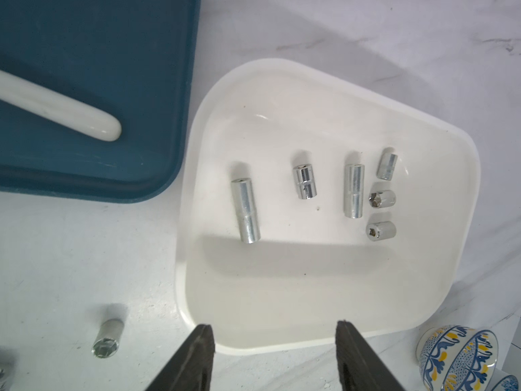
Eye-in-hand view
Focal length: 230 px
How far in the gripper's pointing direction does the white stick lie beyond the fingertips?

6.8 cm

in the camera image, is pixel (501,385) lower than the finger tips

yes

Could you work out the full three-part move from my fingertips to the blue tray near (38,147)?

13.5 cm to the left, 5.4 cm up, 7.2 cm forward

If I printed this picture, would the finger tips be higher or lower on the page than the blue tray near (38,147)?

lower

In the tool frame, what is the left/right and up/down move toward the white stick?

12.4 cm to the left, 8.3 cm up

